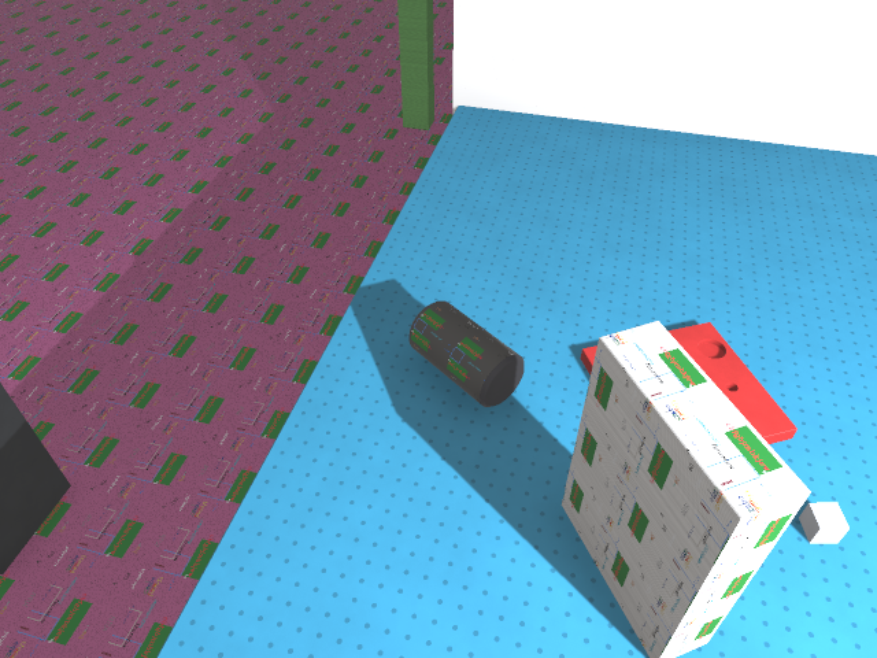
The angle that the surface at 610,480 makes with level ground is 90 degrees.
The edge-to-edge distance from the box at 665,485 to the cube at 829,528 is 14.2 centimetres.
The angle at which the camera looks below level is 44 degrees.
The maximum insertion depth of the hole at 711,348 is 0.7 centimetres.
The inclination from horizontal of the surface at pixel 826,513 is 0 degrees.
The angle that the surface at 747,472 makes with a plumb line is 90 degrees.
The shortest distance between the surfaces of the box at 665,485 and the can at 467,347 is 12.5 centimetres.
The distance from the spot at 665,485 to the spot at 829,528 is 25.2 centimetres.
